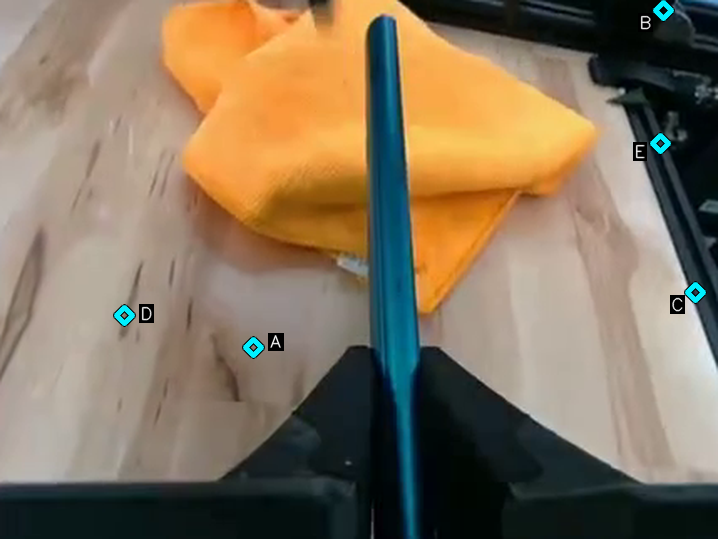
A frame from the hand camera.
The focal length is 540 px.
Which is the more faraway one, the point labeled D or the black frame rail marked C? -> black frame rail marked C
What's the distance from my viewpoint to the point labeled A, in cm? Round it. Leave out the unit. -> 22
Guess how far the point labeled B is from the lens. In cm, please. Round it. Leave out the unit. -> 37
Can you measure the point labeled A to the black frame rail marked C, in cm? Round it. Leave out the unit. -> 22
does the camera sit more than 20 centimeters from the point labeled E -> Yes.
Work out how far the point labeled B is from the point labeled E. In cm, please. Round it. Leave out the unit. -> 10
